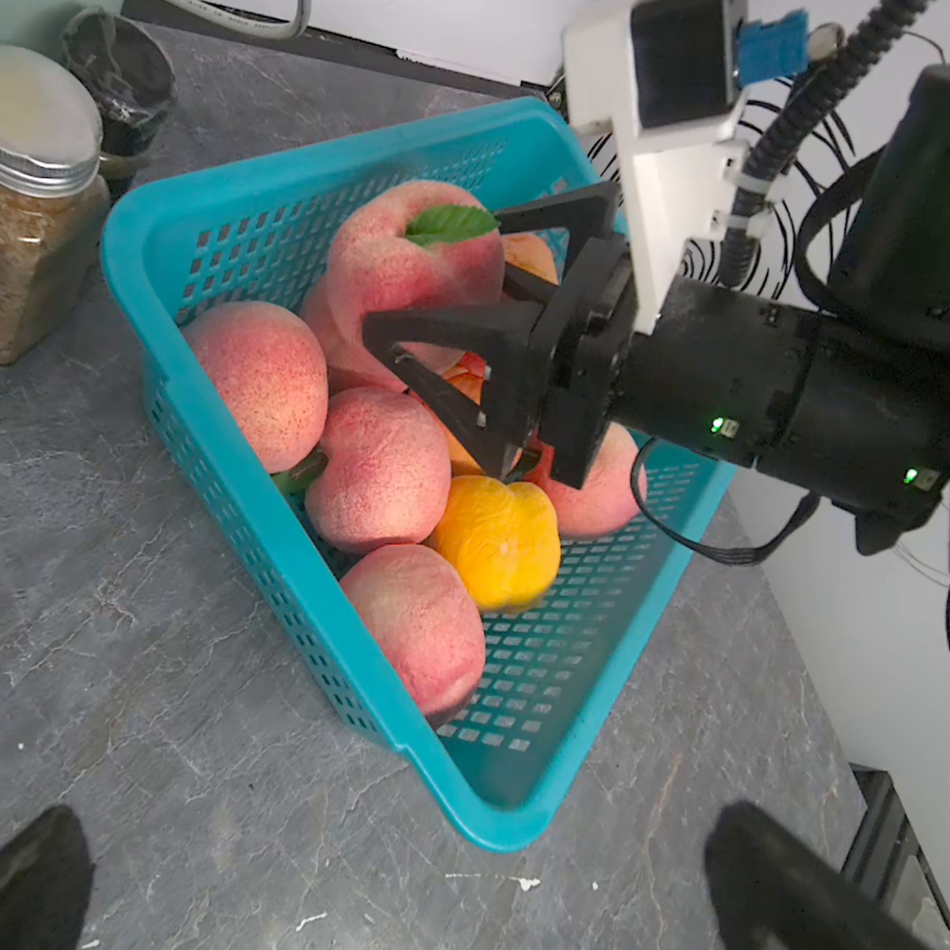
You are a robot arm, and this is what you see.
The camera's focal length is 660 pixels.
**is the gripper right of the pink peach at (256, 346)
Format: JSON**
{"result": true}

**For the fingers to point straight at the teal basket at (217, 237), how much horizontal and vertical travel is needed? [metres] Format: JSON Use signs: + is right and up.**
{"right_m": -0.072, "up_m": 0.044}

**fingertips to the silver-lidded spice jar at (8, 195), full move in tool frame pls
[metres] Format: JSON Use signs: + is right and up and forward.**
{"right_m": -0.125, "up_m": 0.064, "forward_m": 0.162}

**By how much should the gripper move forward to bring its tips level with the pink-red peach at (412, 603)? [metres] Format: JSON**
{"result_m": 0.160}

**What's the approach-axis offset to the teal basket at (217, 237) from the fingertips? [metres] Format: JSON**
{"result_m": 0.213}

